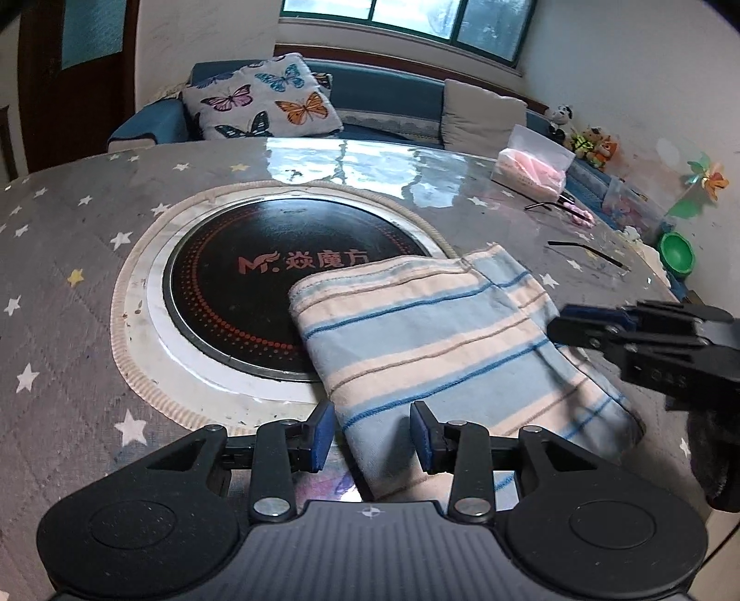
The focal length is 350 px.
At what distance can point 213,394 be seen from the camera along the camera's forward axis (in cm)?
18.1

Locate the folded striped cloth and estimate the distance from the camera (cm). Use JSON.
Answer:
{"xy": [444, 342], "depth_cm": 21.0}

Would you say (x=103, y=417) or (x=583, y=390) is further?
(x=583, y=390)

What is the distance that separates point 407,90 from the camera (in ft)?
5.14

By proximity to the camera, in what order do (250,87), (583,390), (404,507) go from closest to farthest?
(404,507) → (583,390) → (250,87)

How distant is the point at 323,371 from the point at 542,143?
551 millimetres

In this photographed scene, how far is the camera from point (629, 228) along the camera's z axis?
1362 millimetres

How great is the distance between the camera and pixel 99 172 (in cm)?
34.5

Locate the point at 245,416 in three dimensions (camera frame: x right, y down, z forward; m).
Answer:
(-0.071, 0.051, 0.177)

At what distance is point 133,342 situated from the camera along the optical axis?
0.19m

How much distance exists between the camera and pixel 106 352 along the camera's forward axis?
0.583ft

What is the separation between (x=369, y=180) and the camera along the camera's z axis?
41.3cm

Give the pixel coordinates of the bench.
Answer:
(70, 241)

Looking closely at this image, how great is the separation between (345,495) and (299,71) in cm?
167.4

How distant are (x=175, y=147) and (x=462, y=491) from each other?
0.57 meters

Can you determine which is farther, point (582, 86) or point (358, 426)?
point (582, 86)

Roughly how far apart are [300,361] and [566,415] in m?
0.17

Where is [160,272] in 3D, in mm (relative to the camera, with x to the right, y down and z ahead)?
(-173, -43, 240)

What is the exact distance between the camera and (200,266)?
0.26 m
